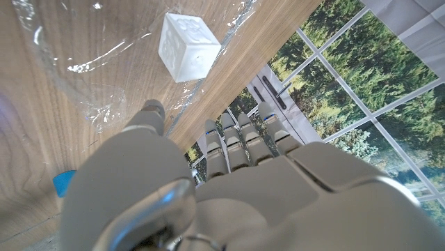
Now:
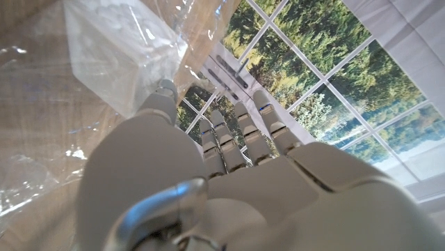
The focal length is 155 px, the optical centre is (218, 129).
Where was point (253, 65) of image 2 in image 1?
[295, 90]
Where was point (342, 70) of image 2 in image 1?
[396, 110]
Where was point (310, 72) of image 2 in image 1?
[355, 106]
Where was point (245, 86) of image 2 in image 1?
[284, 107]
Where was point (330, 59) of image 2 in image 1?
[381, 97]
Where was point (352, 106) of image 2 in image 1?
[408, 154]
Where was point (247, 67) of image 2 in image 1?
[289, 90]
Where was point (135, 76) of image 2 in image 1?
[185, 53]
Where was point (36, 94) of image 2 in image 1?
[140, 57]
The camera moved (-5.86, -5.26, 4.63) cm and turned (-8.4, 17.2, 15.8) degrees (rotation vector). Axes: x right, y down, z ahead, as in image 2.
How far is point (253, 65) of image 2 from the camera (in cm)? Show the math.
In image 1: (295, 90)
Lens distortion: small, but non-square pixels can throw off triangulation
Depth by eye ≈ 44.1 cm
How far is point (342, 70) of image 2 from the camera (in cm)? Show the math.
In image 1: (396, 110)
Lens distortion: small, but non-square pixels can throw off triangulation
Depth by eye ≈ 38.6 cm
